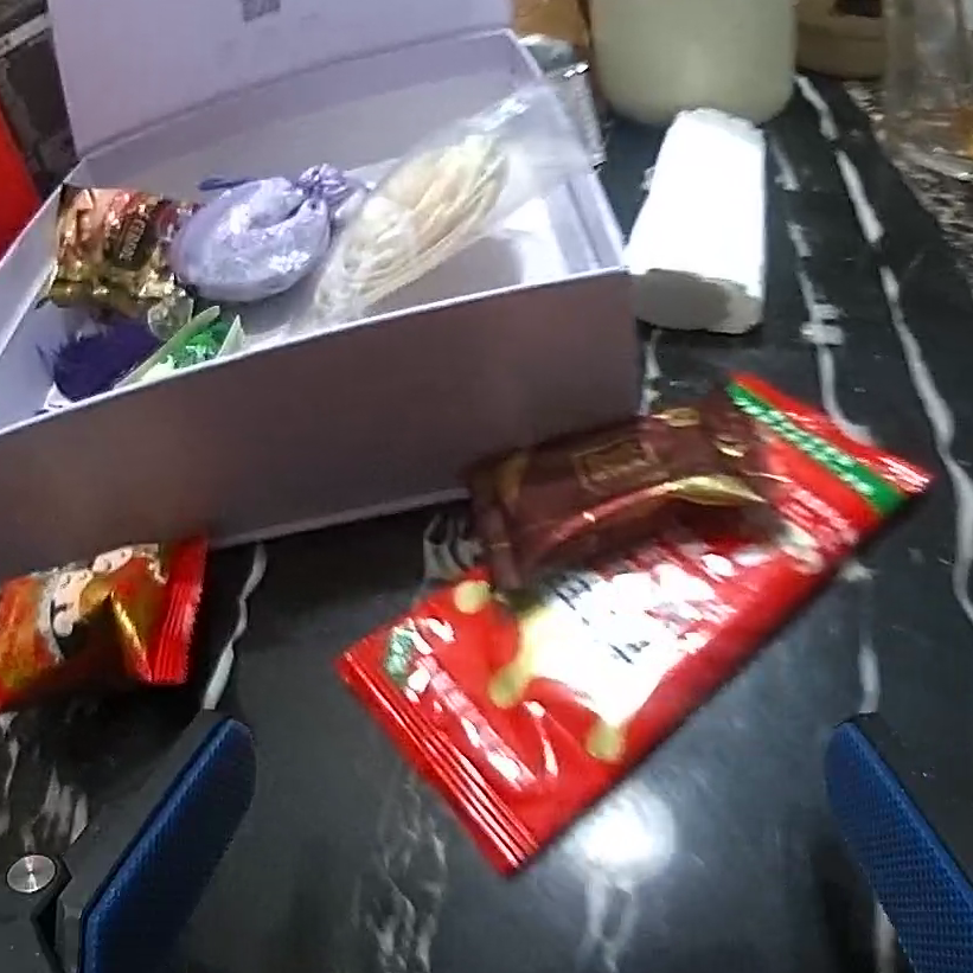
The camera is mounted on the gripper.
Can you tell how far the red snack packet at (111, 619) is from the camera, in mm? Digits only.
143
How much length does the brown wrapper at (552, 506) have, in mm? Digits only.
67
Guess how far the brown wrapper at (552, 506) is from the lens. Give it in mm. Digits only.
157
